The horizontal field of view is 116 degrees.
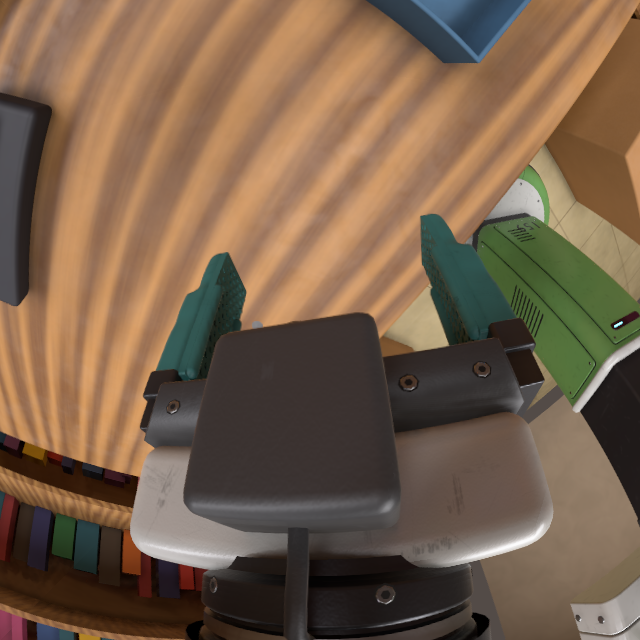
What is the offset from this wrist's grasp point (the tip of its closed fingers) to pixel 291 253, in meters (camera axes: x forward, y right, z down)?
(0.155, -0.032, -0.034)

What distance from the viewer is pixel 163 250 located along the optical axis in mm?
278

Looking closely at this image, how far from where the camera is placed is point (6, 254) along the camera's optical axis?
196 mm

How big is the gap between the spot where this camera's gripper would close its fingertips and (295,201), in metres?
0.14

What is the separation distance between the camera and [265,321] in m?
0.36

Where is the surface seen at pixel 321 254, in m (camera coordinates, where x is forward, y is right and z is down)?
(0.316, 0.002, -0.067)

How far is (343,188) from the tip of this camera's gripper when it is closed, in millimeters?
149

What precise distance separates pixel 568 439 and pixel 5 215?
14.123ft

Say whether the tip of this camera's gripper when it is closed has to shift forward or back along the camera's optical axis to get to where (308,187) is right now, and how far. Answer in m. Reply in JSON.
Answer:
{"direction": "forward", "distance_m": 0.112}

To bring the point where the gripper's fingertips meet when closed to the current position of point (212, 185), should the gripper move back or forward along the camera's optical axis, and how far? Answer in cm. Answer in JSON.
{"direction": "forward", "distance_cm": 9.3}

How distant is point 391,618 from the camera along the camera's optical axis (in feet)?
0.11

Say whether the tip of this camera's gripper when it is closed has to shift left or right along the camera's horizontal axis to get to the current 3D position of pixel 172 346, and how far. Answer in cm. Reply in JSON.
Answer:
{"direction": "left", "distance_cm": 5.8}

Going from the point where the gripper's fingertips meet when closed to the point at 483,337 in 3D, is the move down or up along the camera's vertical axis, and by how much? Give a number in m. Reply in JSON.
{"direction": "down", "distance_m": 0.038}

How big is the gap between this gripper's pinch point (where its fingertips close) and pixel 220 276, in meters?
0.05

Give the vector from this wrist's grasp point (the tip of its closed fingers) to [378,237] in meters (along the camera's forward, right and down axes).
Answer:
(0.159, 0.057, -0.052)

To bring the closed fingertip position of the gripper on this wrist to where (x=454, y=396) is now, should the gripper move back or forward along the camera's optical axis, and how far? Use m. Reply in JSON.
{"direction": "back", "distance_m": 0.092}

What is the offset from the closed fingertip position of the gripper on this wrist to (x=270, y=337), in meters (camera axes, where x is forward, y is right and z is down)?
(-0.098, -0.012, 0.036)

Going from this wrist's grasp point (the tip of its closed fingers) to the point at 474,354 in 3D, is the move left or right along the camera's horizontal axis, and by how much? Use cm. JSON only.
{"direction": "right", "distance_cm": 3.4}

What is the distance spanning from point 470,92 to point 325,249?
0.22 metres

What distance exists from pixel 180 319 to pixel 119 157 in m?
0.20
